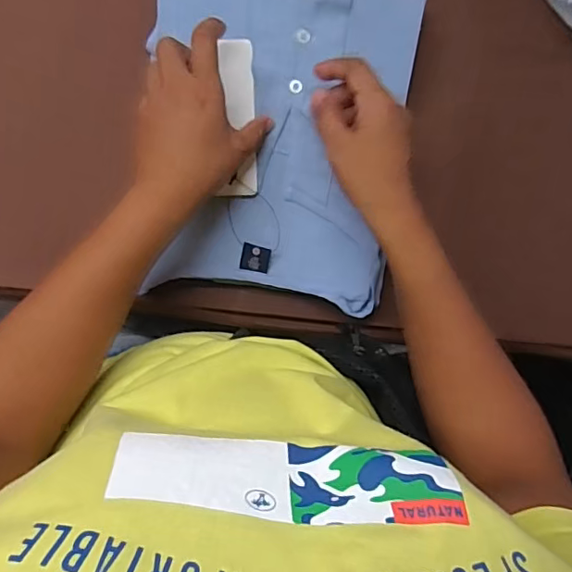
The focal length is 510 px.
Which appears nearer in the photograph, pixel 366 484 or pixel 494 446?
pixel 366 484

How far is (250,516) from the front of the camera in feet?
0.65

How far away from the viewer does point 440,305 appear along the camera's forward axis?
0.37 meters

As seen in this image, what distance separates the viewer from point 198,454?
212 millimetres

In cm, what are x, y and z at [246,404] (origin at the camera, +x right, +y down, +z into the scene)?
(-2.5, 7.4, 30.9)

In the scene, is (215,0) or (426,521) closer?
(426,521)

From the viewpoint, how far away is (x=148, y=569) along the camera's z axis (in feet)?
0.54

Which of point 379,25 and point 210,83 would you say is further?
point 379,25

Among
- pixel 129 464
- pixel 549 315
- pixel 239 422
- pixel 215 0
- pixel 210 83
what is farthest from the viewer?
pixel 549 315

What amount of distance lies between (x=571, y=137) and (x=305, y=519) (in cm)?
43.8

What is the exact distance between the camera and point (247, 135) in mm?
413

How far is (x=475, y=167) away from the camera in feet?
1.55

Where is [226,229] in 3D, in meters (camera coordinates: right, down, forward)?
(-0.053, -0.047, 0.451)

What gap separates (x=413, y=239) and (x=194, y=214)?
0.18 meters

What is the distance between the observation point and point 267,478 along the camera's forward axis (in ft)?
0.71

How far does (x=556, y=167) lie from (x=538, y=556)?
1.234 ft

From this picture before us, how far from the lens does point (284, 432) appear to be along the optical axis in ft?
0.96

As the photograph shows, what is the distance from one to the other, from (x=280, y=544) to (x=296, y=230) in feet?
1.01

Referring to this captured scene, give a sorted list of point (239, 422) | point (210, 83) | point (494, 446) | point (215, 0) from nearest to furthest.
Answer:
point (239, 422) → point (494, 446) → point (210, 83) → point (215, 0)

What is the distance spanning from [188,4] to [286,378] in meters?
0.31

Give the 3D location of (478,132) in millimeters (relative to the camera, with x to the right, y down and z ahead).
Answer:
(165, -130, 469)

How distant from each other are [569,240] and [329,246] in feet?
0.78

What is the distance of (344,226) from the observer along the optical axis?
0.47 m
